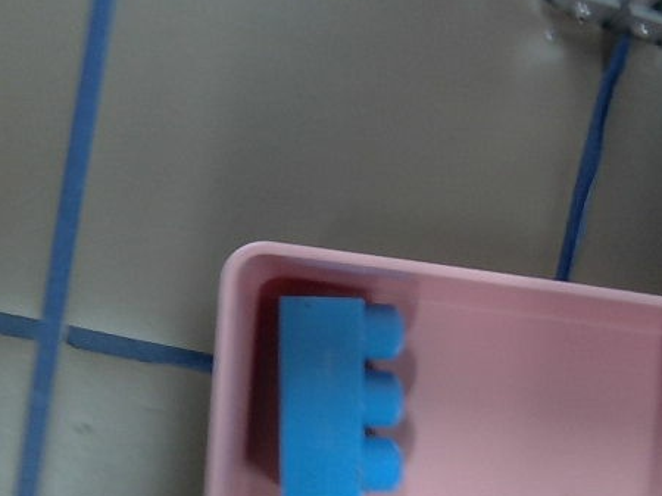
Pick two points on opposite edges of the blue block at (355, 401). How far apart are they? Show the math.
True size ≈ 5.7 cm
Edges: (280, 401), (402, 401)
Size in the image = 402 − 280 = 122 px
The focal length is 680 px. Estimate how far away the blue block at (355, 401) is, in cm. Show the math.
Distance = focal length × true size ÷ size in the image = 680 × 5.7 ÷ 122 = 31.8 cm
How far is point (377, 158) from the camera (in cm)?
33.8
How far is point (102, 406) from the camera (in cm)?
33.2
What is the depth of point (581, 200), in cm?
35.3
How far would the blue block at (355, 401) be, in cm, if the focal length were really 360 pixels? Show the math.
Distance = focal length × true size ÷ size in the image = 360 × 5.7 ÷ 122 = 16.8 cm
